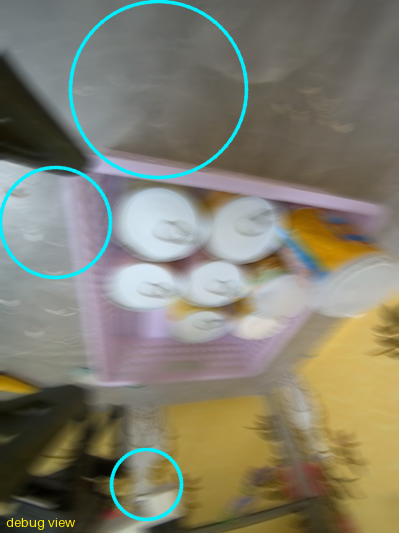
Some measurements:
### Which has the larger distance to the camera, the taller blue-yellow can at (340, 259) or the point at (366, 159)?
Of the taller blue-yellow can at (340, 259) and the point at (366, 159), the more distant from the viewpoint is the point at (366, 159).

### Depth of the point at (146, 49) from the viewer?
Looking through the camera, the point at (146, 49) is about 178 mm away.

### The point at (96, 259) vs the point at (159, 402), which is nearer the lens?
Looking at the point at (96, 259) and the point at (159, 402), what sits nearer the lens is the point at (96, 259).

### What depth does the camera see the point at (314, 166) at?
The camera depth at the point at (314, 166) is 254 mm.

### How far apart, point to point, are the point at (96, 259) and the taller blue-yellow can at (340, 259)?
From the point at (96, 259) to the taller blue-yellow can at (340, 259) it is 208 mm.

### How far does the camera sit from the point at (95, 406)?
The distance from the camera to the point at (95, 406) is 599 mm.

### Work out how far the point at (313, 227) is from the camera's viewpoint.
Relative to the camera, the point at (313, 227) sits at a depth of 204 mm.

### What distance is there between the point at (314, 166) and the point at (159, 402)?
The Euclidean distance from the point at (314, 166) to the point at (159, 402) measures 692 mm.

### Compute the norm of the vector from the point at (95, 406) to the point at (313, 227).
A straight line from the point at (95, 406) to the point at (313, 227) would be 681 mm long.

